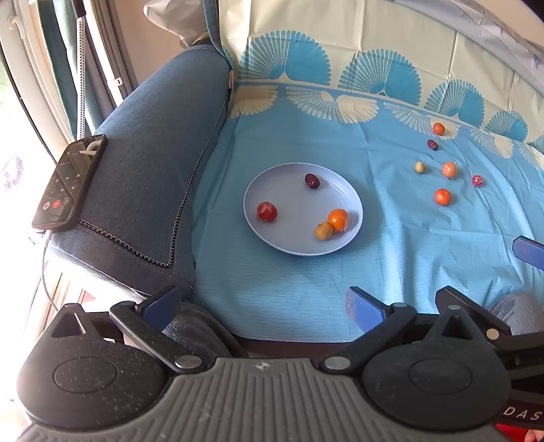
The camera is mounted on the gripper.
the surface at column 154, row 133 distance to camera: 0.343 meters.
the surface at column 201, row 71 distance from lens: 0.504 meters.
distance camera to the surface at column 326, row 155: 0.518 meters.
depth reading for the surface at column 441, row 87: 0.567 meters.
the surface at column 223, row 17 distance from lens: 0.524 meters.
